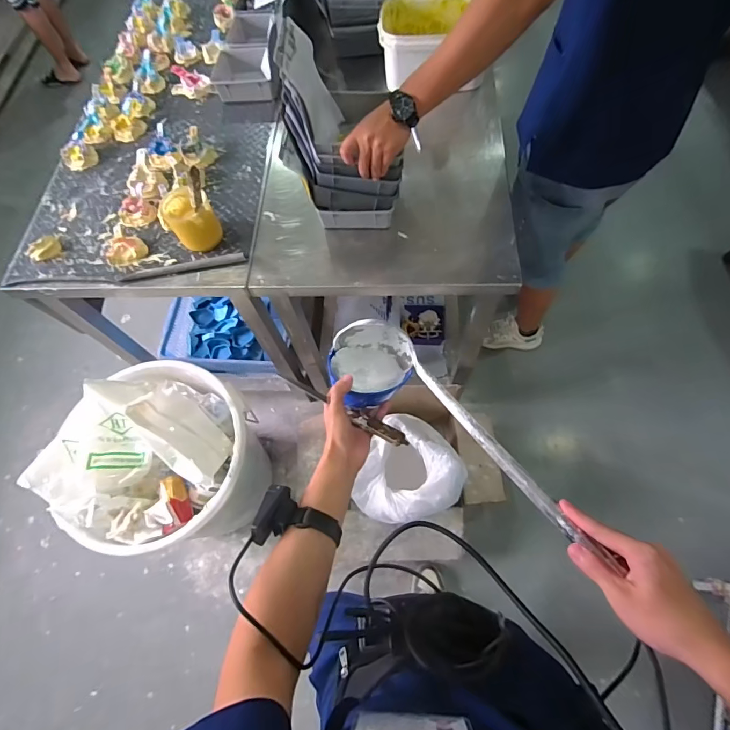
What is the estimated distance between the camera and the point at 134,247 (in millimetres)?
959

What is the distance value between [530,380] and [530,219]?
2.614 feet

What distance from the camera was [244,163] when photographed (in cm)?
108.9

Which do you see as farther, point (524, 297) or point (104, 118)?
point (524, 297)

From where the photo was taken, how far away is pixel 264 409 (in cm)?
165.3

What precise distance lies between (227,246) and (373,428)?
0.602 m

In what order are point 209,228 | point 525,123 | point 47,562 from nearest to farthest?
point 209,228 < point 525,123 < point 47,562

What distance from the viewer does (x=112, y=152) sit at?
3.690 feet

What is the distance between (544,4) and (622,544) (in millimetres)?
771

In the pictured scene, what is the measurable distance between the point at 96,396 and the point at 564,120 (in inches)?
49.58

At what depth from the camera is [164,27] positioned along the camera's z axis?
1318 mm

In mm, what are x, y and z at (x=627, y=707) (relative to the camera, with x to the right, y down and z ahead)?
(785, 1022, 1240)

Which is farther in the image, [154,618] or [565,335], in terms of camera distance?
[565,335]

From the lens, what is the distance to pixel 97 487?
102.3 cm

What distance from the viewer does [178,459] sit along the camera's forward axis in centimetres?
101.8

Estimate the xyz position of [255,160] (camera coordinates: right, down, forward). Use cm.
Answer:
(-29.0, -54.1, 109.7)

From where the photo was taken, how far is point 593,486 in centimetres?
157.7

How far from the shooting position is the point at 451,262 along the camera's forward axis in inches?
36.06

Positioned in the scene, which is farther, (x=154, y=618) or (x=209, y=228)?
(x=154, y=618)

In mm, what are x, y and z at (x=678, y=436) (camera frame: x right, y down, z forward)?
(1185, 269, 1568)

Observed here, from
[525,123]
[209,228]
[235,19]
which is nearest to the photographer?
[209,228]

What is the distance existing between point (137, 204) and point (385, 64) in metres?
0.740

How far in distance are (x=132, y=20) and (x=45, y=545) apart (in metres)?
1.782
